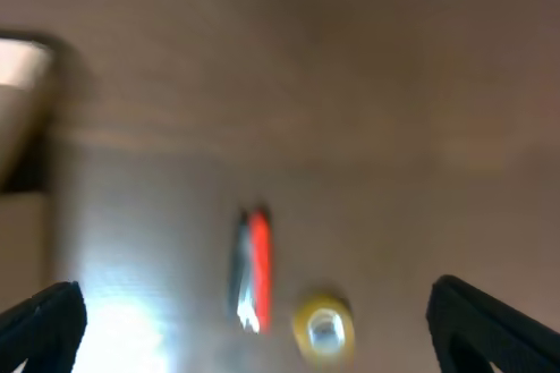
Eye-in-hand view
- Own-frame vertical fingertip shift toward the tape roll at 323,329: down
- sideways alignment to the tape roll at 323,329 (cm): right: 7.4
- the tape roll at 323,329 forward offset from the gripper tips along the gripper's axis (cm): 18.9
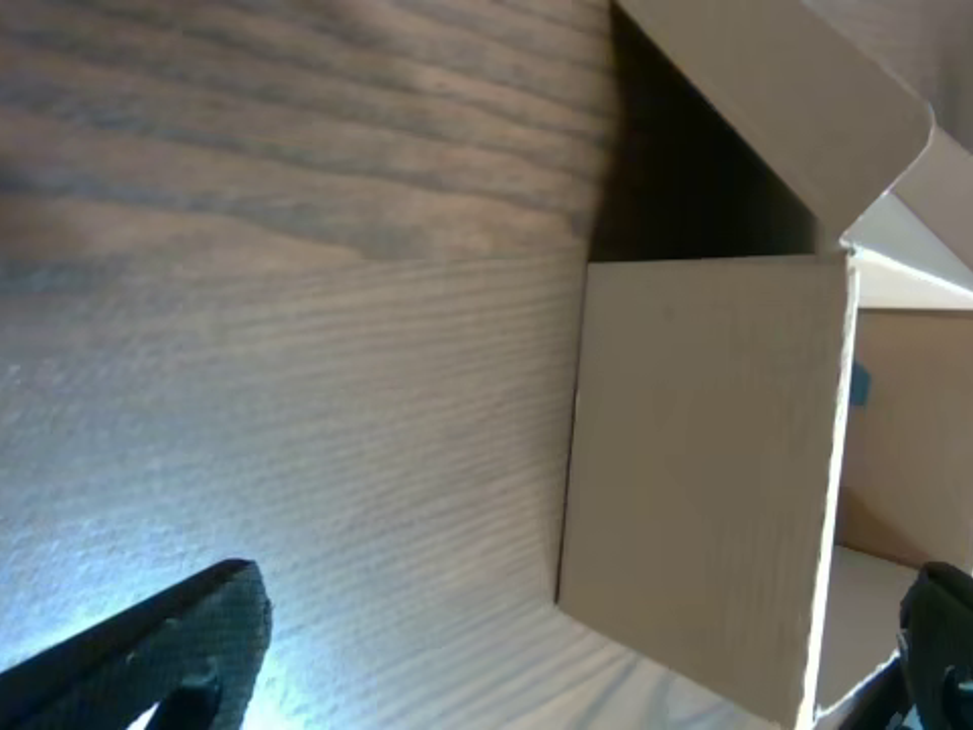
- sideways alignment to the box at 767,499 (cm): right: 5.6
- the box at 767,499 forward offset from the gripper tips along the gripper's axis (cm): 8.4
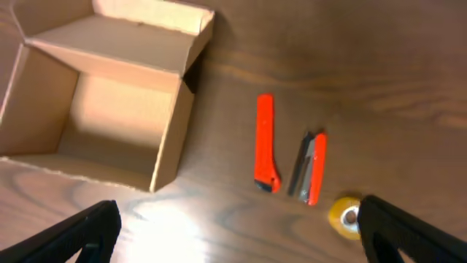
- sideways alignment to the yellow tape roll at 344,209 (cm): right: 16.1
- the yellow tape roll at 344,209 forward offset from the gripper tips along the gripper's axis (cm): 18.9
